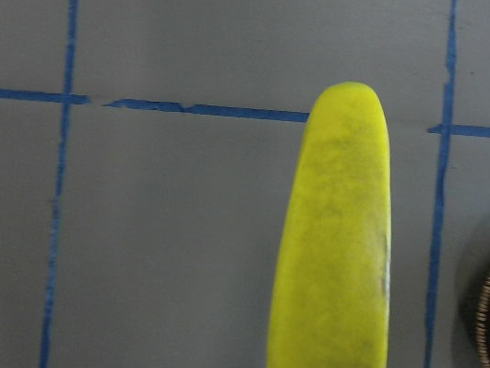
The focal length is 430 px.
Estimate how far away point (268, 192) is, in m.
0.439
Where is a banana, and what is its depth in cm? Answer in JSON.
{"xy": [327, 344], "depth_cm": 12.1}
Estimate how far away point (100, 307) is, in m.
0.451
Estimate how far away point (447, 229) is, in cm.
42.6
